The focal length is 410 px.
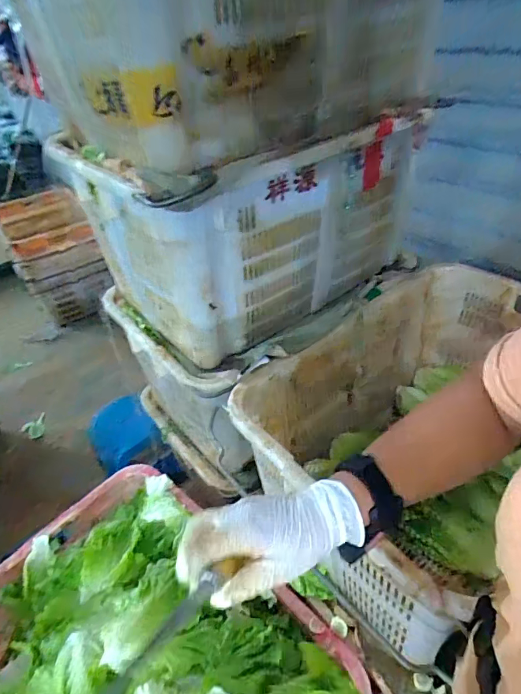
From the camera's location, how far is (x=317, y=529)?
1.111 ft

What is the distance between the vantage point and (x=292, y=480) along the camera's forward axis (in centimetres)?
56.3

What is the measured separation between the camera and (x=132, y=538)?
834 millimetres

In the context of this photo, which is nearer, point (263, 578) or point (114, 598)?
point (263, 578)

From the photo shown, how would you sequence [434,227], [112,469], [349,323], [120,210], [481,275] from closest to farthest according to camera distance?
[120,210] < [349,323] < [481,275] < [434,227] < [112,469]

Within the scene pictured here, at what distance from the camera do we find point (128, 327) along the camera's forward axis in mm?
889

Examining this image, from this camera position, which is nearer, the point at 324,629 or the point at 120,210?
the point at 120,210

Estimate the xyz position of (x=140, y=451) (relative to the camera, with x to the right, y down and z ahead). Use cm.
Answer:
(-40.6, 35.5, 140.0)

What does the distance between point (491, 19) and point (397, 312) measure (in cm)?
61.7

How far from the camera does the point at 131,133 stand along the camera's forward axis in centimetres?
49.7

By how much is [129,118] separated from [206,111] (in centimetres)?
9.8

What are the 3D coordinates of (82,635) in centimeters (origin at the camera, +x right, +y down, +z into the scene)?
(-27.0, 43.9, 62.9)

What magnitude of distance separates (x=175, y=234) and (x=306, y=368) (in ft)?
1.148

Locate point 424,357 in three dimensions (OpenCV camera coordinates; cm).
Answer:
(43.4, 2.8, 109.3)

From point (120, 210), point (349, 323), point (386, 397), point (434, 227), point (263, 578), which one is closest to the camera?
point (263, 578)

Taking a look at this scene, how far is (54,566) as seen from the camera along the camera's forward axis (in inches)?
31.77

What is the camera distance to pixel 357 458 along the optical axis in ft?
1.215

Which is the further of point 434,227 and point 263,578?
point 434,227

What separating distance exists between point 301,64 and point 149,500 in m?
0.875

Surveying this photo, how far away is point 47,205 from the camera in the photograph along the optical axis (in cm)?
218.2

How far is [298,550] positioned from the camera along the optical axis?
33.3 centimetres

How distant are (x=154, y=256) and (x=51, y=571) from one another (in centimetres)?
64.6

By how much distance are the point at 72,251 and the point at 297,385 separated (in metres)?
1.765
